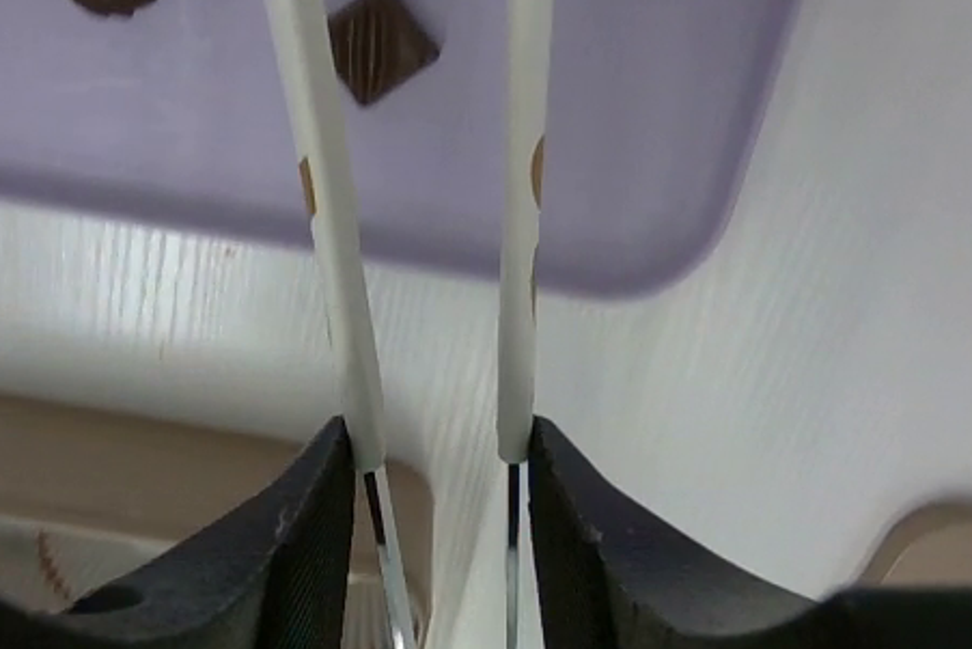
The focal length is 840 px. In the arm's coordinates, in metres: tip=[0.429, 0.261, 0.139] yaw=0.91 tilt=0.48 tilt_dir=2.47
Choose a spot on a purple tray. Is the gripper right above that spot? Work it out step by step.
Purple tray: at (690, 123)
Where the gripper would land: (437, 239)
Gap right in the image ≈ 0.075 m
Gap up in the image ≈ 0.036 m
Image right, in the arm's axes = (cos(yaw), sin(yaw)) = (cos(0.91), sin(0.91)) = (0.614, 0.790)
Image up, in the arm's axes = (-sin(yaw), cos(yaw)) = (-0.790, 0.614)
Move = gap right × image right + gap up × image up = 0.075 × (0.614, 0.790) + 0.036 × (-0.790, 0.614) = (0.018, 0.081) m
Target = tip + move = (0.429, 0.261) + (0.018, 0.081) = (0.447, 0.342) m
Length of the move = √(0.018² + 0.081²) = 0.083 m
Lined up (within 0.02 m)? 0.083 ≥ 0.02, so no
